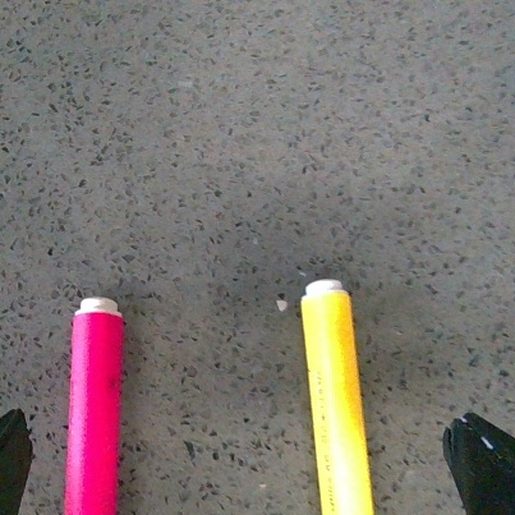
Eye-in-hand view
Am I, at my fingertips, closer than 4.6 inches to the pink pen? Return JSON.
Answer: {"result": true}
